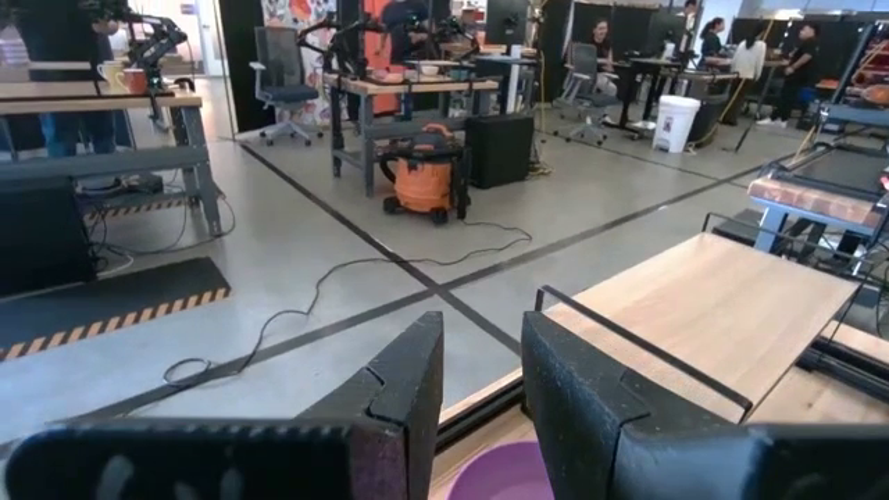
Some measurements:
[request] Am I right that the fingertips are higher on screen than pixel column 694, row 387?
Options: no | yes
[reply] yes
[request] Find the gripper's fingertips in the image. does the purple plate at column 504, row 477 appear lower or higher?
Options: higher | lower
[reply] lower
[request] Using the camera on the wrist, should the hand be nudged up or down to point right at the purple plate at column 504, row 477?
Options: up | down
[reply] down
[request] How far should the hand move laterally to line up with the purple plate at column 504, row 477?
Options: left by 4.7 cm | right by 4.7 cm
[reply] right by 4.7 cm
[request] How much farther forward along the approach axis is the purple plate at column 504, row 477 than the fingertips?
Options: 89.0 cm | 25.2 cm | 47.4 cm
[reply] 25.2 cm
